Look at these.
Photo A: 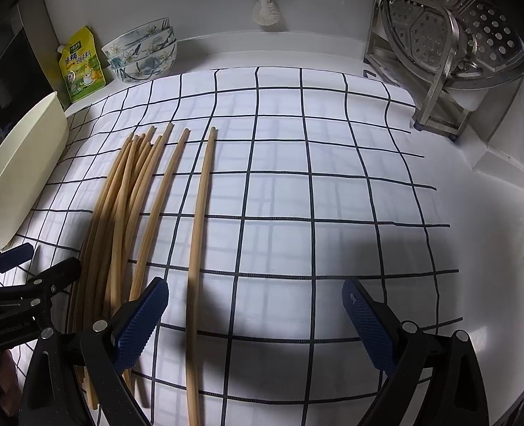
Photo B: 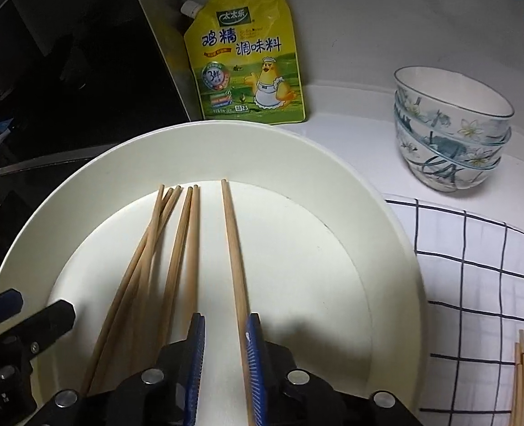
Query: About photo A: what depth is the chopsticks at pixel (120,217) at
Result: The distance from the camera to the chopsticks at pixel (120,217) is 142 millimetres.
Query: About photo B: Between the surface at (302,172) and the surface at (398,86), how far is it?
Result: The surface at (302,172) lies at a distance from the surface at (398,86) of about 125 millimetres.
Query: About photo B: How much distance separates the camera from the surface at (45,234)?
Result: The surface at (45,234) appears at a camera distance of 188 millimetres.
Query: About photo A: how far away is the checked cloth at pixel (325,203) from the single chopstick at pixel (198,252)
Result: The 3D distance between the single chopstick at pixel (198,252) and the checked cloth at pixel (325,203) comes to 92 millimetres.
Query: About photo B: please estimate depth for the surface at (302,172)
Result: The surface at (302,172) lies at roughly 190 millimetres from the camera.
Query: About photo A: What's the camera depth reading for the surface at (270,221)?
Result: The distance from the camera to the surface at (270,221) is 144 millimetres.
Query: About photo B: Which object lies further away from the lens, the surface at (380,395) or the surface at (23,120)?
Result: For the surface at (380,395) versus the surface at (23,120), the deeper object is the surface at (23,120).
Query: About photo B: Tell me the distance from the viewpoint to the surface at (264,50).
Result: The surface at (264,50) has a depth from the camera of 275 millimetres.
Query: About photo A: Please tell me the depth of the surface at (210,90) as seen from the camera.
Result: The distance from the camera to the surface at (210,90) is 214 millimetres.
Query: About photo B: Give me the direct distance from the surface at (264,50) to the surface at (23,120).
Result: Measured point to point, the surface at (264,50) and the surface at (23,120) are 407 millimetres apart.
